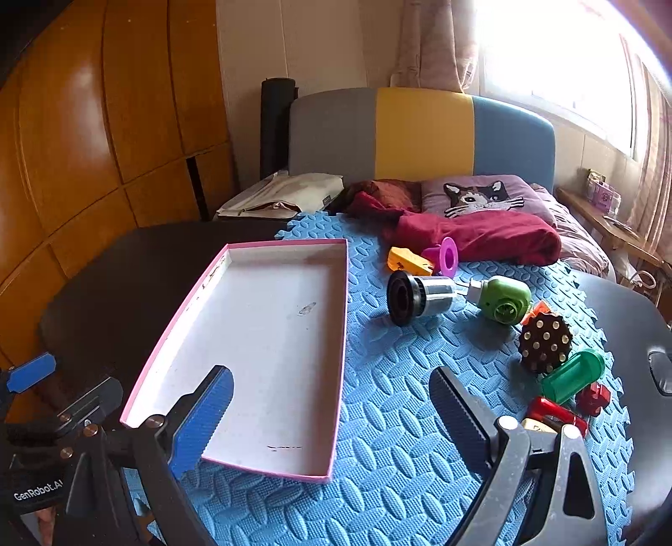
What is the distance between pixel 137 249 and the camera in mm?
558

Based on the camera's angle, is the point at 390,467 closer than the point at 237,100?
Yes

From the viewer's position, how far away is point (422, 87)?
763 mm

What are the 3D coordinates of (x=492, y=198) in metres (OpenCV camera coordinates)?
(0.477, -0.280, 0.616)

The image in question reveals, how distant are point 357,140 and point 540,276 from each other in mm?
815

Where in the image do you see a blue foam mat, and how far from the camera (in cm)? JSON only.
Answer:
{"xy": [391, 420], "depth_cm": 18.8}

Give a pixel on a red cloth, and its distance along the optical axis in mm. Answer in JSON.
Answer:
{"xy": [475, 237], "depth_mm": 347}

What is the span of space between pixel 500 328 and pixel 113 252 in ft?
3.092

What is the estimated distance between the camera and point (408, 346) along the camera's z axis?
0.245 meters

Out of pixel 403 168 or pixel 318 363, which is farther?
pixel 403 168

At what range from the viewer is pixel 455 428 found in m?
0.077

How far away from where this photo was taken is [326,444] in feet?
0.569

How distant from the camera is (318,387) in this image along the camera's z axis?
21.5 cm

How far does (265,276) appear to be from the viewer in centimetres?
34.7

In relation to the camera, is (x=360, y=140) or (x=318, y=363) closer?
(x=318, y=363)

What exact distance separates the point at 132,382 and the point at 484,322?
42.9cm

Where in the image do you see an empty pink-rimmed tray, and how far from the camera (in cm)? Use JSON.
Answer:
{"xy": [269, 336], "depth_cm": 26.4}

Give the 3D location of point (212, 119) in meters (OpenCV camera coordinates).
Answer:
(-0.637, -0.943, 1.055)

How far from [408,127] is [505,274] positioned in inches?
29.03

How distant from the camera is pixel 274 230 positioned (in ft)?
1.682
